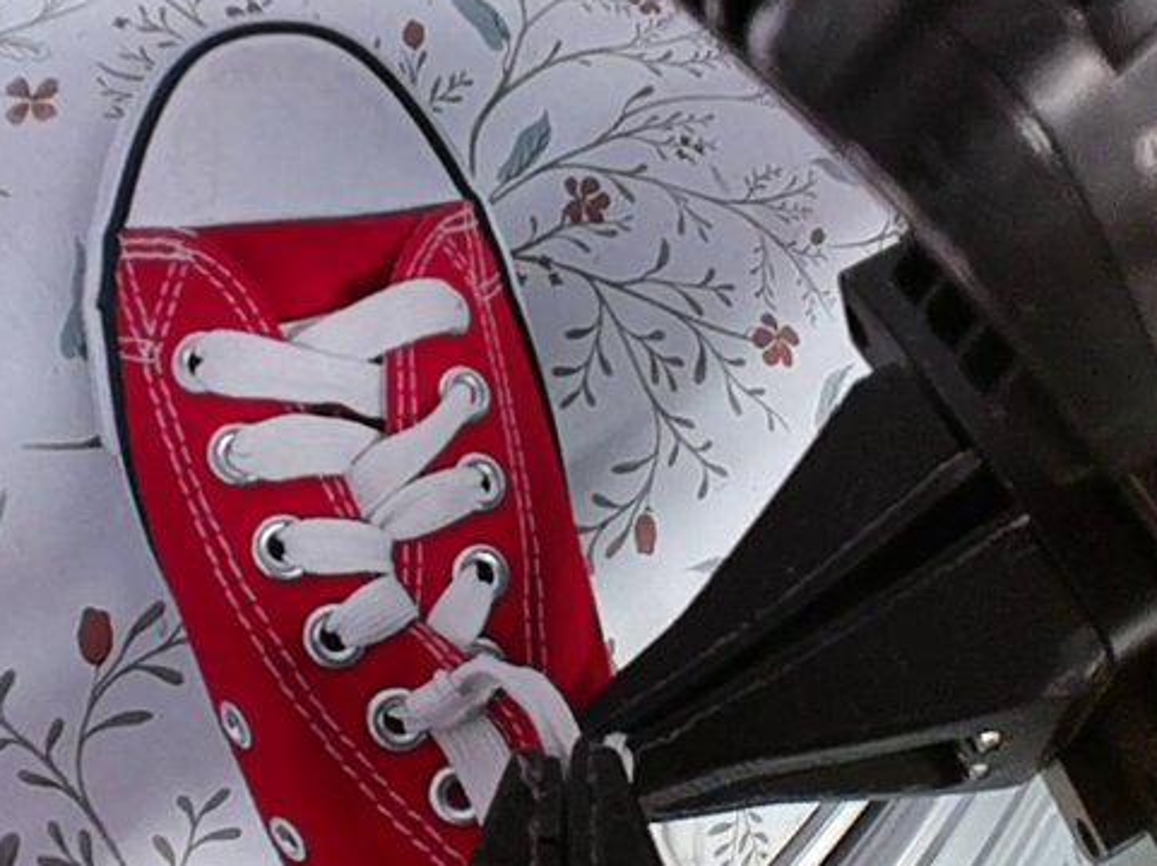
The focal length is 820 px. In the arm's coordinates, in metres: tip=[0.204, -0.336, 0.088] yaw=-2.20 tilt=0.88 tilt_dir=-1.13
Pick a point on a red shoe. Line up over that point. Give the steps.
Red shoe: at (325, 410)
Where the gripper would land: (480, 748)
Offset right in the picture ~ -0.022 m
Offset up in the picture ~ 0.053 m
Picture right, in the arm's axes = (cos(yaw), sin(yaw)) = (cos(-2.20), sin(-2.20)) = (-0.589, -0.808)
Picture up, in the arm's axes = (-sin(yaw), cos(yaw)) = (0.808, -0.589)
Move = offset right * picture right + offset up * picture up = -0.022 * (-0.589, -0.808) + 0.053 * (0.808, -0.589) = (0.056, -0.013) m
Target = tip + move = (0.204, -0.336) + (0.056, -0.013) = (0.260, -0.349) m
Distance to move = sqrt(0.056**2 + (-0.013)**2) = 0.057 m
Lined up already (within 0.02 m)? 0.057 >= 0.02, so no
